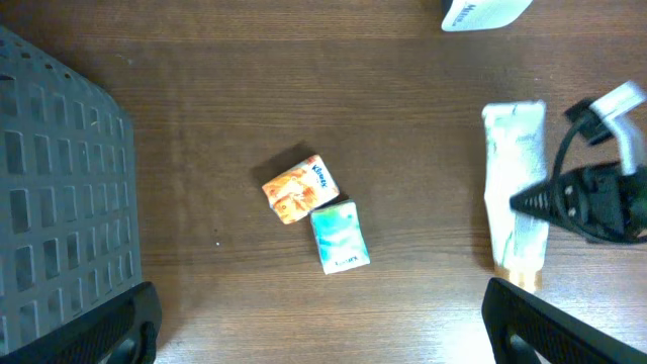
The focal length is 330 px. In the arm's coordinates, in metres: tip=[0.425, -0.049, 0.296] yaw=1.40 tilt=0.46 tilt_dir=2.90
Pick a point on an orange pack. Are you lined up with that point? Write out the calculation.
Orange pack: at (301, 188)
Spot straight below the gripper: (315, 212)
Offset right in the image: about -0.016 m
Offset up in the image: about 0.028 m
Image right, in the arm's axes = (cos(yaw), sin(yaw)) = (cos(1.40), sin(1.40)) = (0.170, 0.985)
Image up, in the arm's axes = (-sin(yaw), cos(yaw)) = (-0.985, 0.170)
Move = offset right * image right + offset up * image up = -0.016 * (0.170, 0.985) + 0.028 * (-0.985, 0.170) = (-0.030, -0.011) m
New position = tip + move = (0.425, -0.049) + (-0.030, -0.011) = (0.395, -0.060) m
Distance to move = sqrt((-0.030)^2 + (-0.011)^2) = 0.032 m
Lined up (within 0.02 m)? 0.032 >= 0.02, so no
